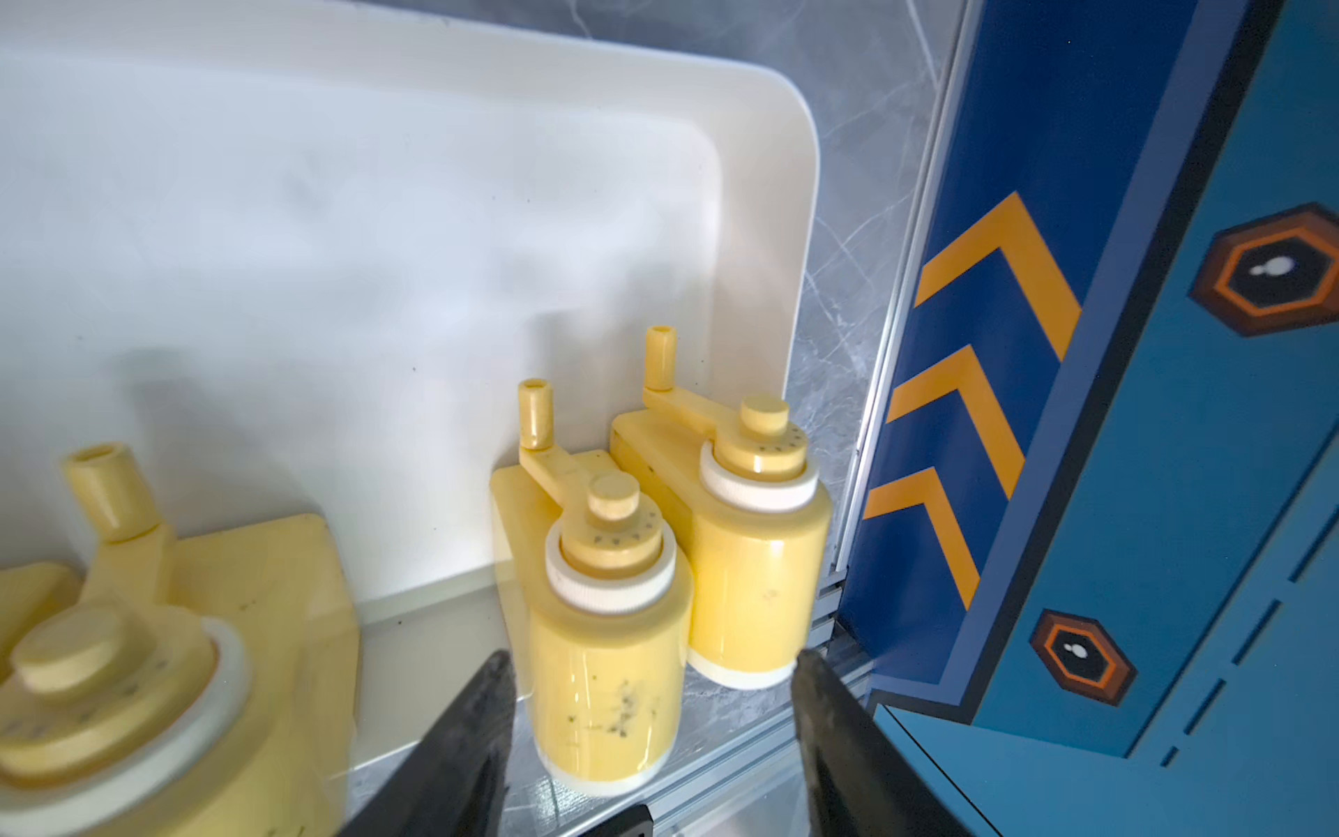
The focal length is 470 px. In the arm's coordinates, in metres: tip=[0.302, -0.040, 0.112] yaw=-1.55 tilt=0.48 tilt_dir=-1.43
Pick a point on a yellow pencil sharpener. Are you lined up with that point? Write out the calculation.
Yellow pencil sharpener: at (178, 690)
Going straight down, the gripper lands at: (611, 589)
Offset right in the picture ~ -0.082 m
Offset up in the picture ~ 0.007 m, ignoring height (the point only appears below the landing spot because of the viewpoint)
Picture right, in the arm's axes = (cos(yaw), sin(yaw)) = (cos(-1.55), sin(-1.55)) = (0.021, -1.000)
Picture up, in the arm's axes = (-sin(yaw), cos(yaw)) = (1.000, 0.021)
Move = offset right * picture right + offset up * picture up = -0.082 * (0.021, -1.000) + 0.007 * (1.000, 0.021) = (0.005, 0.082) m
Target = tip + move = (0.302, -0.040) + (0.005, 0.082) = (0.307, 0.042) m
Length of the move = sqrt(0.005**2 + 0.082**2) = 0.082 m
Lined up (within 0.02 m)? 0.082 >= 0.02, so no
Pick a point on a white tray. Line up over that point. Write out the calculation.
White tray: at (337, 213)
Going straight down, the gripper lands at: (611, 589)
Offset right in the picture ~ -0.047 m
Offset up in the picture ~ 0.078 m
Picture right, in the arm's axes = (cos(yaw), sin(yaw)) = (cos(-1.55), sin(-1.55)) = (0.021, -1.000)
Picture up, in the arm's axes = (-sin(yaw), cos(yaw)) = (1.000, 0.021)
Move = offset right * picture right + offset up * picture up = -0.047 * (0.021, -1.000) + 0.078 * (1.000, 0.021) = (0.077, 0.049) m
Target = tip + move = (0.302, -0.040) + (0.077, 0.049) = (0.379, 0.009) m
Length of the move = sqrt(0.077**2 + 0.049**2) = 0.091 m
Lined up to begin with (within 0.02 m)? 0.091 >= 0.02, so no
